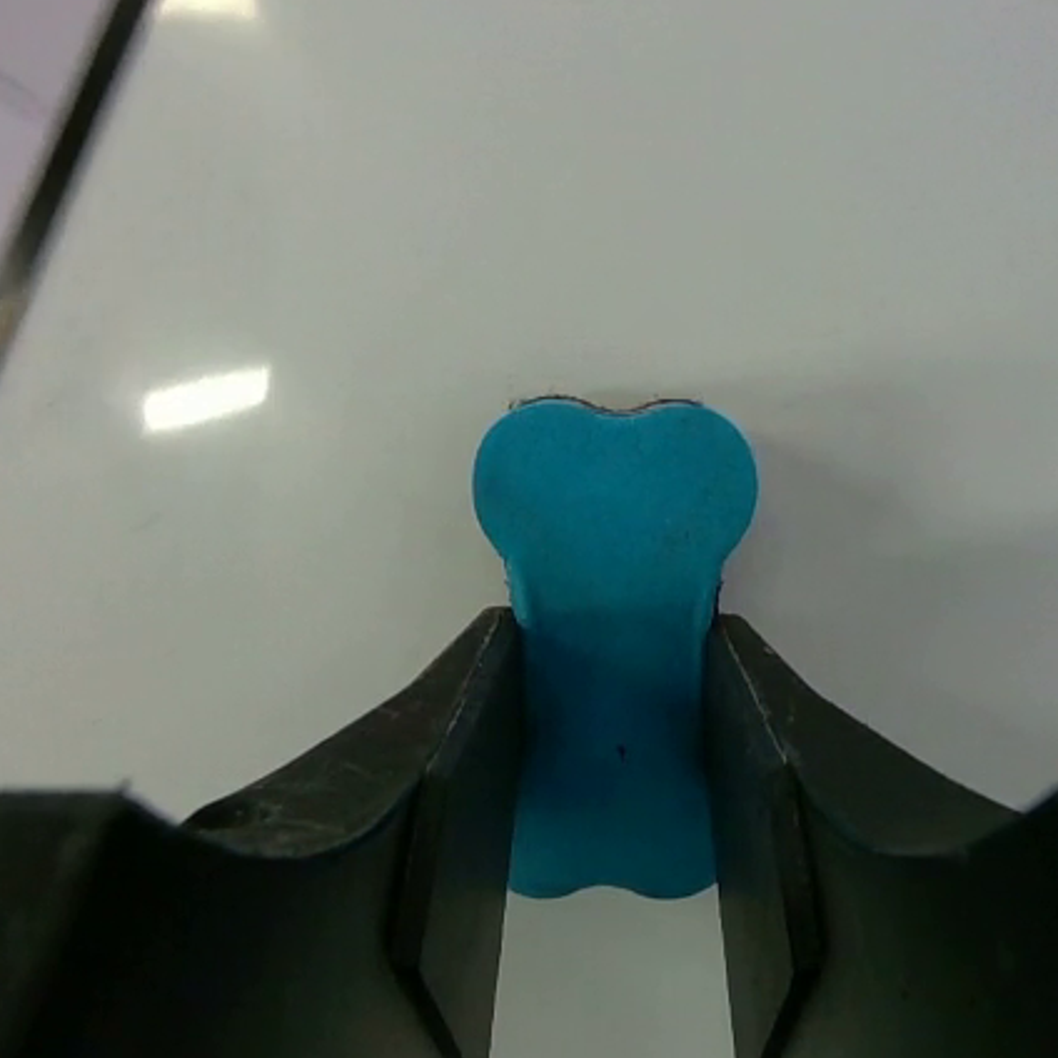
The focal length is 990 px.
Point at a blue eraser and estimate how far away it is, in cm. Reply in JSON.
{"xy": [612, 512], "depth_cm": 13.2}
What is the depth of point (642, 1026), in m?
0.178
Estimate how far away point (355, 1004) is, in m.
0.061
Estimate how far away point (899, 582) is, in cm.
18.6
